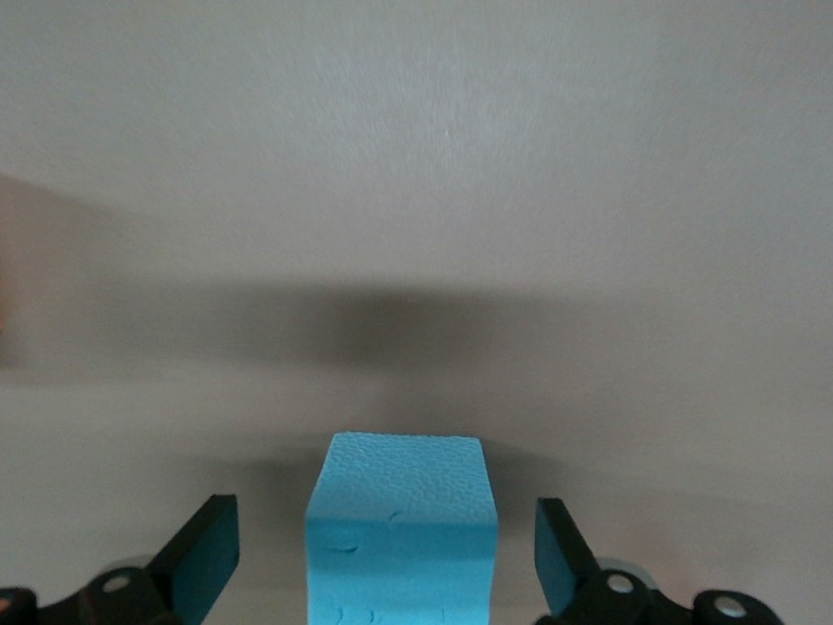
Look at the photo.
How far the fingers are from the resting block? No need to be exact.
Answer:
14 millimetres
